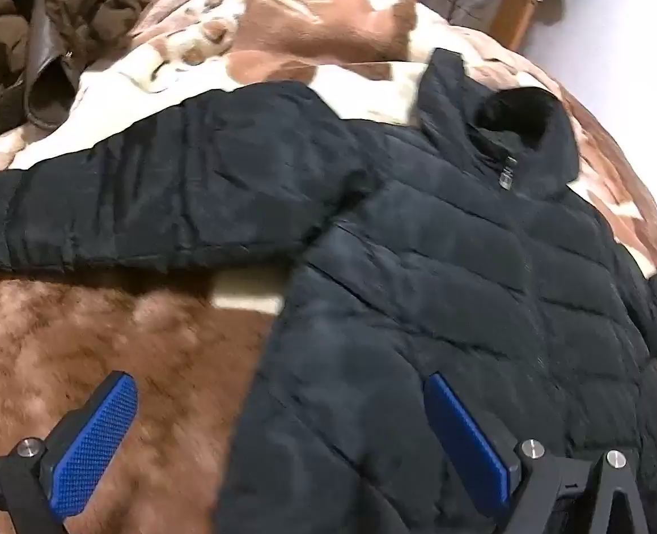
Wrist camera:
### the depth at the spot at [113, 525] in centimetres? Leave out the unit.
11.3

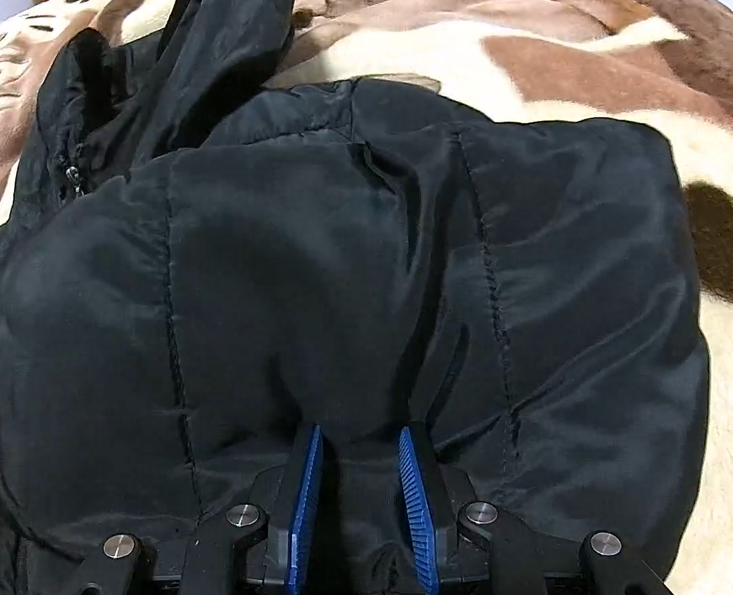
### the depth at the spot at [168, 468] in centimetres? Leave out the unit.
10.2

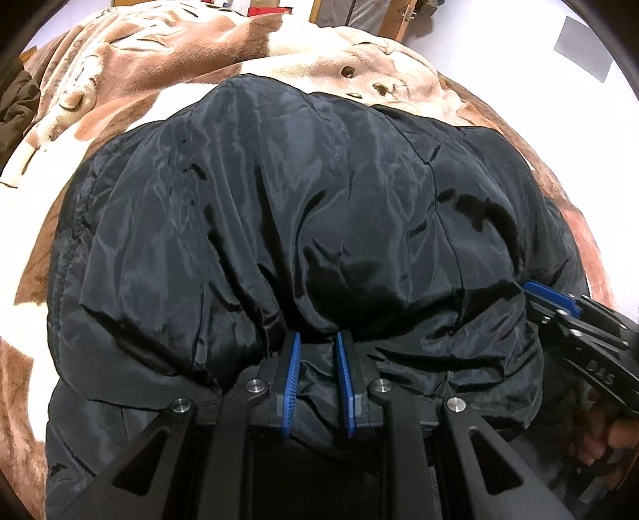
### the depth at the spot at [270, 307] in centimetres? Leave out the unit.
10.2

